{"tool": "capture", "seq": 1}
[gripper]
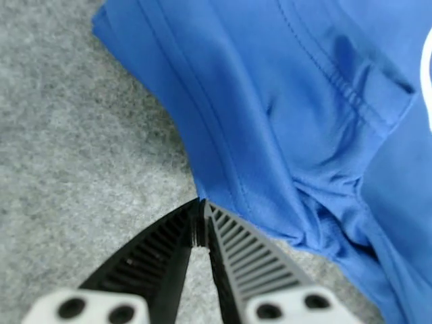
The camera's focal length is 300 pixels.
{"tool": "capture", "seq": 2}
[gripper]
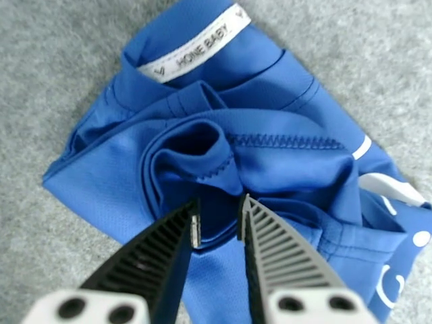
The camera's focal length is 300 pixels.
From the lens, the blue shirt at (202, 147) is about thirteen centimetres away.
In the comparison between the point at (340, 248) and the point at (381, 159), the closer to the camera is the point at (340, 248).
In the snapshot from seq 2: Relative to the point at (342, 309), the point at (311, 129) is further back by six centimetres.
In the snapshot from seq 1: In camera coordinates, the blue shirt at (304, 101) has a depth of fifteen centimetres.
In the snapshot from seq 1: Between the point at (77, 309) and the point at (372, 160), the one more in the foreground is the point at (77, 309).
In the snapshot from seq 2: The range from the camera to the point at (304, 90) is fifteen centimetres.
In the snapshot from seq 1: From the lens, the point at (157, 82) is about fourteen centimetres away.
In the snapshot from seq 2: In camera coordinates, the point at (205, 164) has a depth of twelve centimetres.
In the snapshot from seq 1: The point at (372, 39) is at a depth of fourteen centimetres.
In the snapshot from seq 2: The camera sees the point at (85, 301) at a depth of seven centimetres.
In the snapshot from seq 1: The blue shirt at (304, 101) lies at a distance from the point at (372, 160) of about four centimetres.
